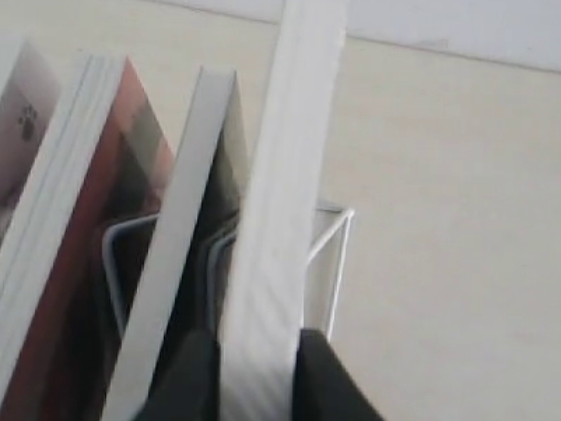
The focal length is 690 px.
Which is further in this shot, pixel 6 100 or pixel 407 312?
pixel 407 312

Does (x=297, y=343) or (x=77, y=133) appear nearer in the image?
(x=297, y=343)

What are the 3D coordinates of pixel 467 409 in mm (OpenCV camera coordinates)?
(97, 103, 366)

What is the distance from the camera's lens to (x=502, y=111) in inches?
16.80

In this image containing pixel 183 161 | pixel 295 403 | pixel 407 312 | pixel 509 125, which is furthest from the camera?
pixel 509 125

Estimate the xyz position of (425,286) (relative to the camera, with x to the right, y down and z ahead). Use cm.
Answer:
(8.1, 4.2, 39.2)

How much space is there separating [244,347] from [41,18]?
0.453 meters

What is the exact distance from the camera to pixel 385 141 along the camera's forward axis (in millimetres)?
427

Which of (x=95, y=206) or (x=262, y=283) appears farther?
(x=95, y=206)

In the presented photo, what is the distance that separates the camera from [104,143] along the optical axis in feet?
0.699

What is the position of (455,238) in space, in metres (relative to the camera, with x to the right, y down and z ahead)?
(0.100, 0.016, 0.400)

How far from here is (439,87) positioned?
43.8cm

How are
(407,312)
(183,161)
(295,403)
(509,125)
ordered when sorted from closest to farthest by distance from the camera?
1. (295,403)
2. (183,161)
3. (407,312)
4. (509,125)

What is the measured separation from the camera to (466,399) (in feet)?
1.205

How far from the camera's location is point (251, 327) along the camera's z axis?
0.100 meters

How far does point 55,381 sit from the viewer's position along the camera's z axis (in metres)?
0.205

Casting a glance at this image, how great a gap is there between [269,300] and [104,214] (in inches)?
5.34

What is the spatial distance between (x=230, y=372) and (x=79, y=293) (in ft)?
0.420

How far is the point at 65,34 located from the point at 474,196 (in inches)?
11.81

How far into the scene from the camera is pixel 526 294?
384 mm

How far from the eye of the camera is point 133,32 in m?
0.478

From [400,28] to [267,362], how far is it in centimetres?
37.3

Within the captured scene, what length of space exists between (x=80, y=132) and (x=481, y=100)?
29.4 centimetres
